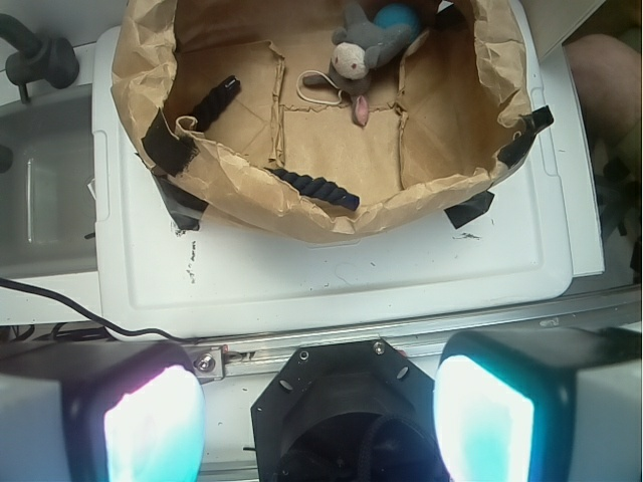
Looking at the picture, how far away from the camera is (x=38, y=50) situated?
275 mm

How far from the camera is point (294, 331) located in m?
0.283

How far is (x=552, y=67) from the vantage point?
290 mm

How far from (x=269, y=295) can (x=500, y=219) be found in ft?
0.697

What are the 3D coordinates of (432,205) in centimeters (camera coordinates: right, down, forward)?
(6.3, -2.0, 16.3)

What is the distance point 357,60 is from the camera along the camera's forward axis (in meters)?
0.250

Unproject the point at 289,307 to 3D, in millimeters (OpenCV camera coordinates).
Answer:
(-13, 53, 282)

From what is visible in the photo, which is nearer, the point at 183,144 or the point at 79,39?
the point at 183,144

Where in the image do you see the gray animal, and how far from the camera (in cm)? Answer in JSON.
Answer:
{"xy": [361, 45], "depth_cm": 25.2}

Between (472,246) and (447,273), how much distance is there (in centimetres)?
3.3

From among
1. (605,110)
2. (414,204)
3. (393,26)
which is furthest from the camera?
(605,110)

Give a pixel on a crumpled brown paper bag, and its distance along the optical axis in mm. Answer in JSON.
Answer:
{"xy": [251, 192], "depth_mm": 163}

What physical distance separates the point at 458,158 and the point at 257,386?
0.262 metres

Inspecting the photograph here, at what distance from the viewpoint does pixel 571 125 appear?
28.8 centimetres

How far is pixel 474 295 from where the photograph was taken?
0.280 meters

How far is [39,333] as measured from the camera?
292 millimetres

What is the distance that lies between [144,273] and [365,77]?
9.85 inches

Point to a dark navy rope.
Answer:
(315, 188)

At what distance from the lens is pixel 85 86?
31.0cm

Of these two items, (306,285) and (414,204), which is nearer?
(414,204)

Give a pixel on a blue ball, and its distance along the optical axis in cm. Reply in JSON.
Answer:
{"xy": [395, 17], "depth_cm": 25.7}
